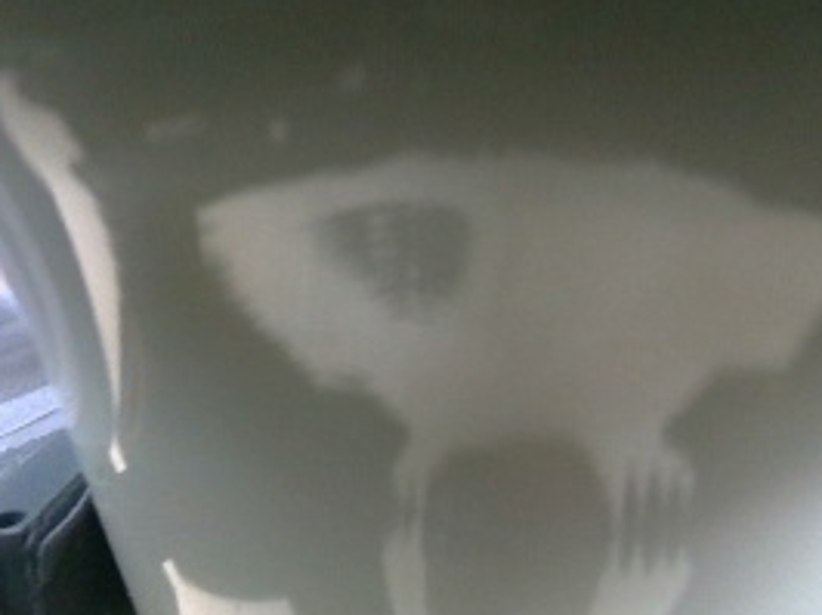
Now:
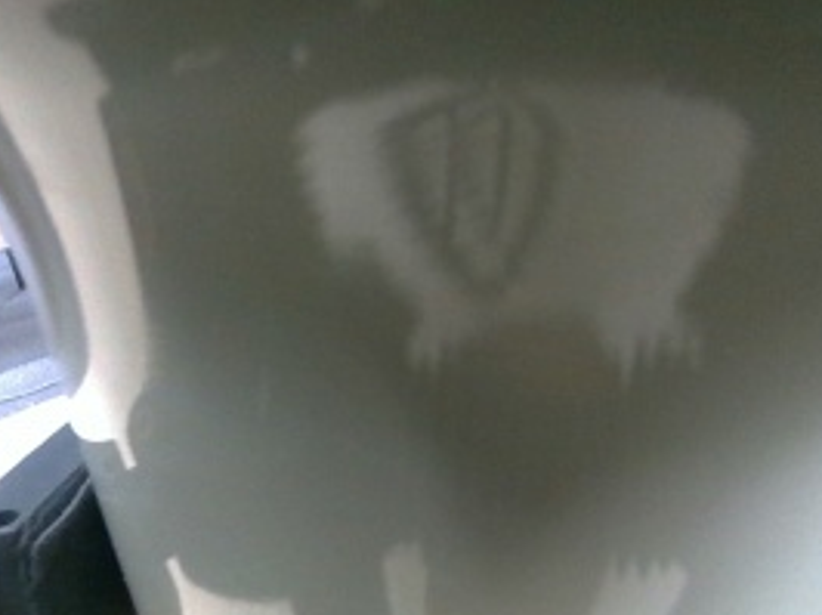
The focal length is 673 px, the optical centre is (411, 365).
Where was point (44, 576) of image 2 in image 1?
on the gripper
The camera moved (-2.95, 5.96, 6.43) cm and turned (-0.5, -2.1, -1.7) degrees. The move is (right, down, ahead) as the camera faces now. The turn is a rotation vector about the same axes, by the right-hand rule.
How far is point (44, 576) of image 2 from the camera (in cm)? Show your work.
Same point in image 1: it moves with the camera, so can't triangulate
Estimated depth ~ 6.4 cm
